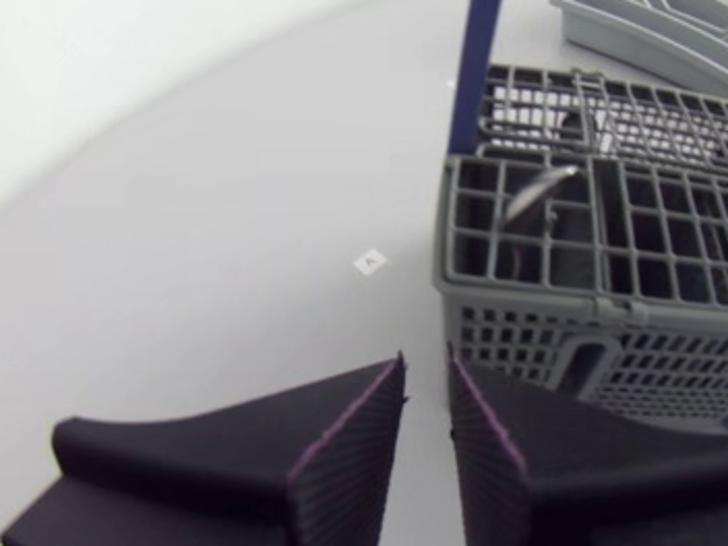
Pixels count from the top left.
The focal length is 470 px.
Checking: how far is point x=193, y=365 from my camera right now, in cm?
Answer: Approx. 28 cm.
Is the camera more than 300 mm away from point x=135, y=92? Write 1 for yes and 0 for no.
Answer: 1
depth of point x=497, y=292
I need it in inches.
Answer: Approx. 5 in.
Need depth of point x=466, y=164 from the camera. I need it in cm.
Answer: Approx. 17 cm.
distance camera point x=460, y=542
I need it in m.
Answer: Approx. 0.19 m.
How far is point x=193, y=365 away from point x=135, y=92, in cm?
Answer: Approx. 38 cm.
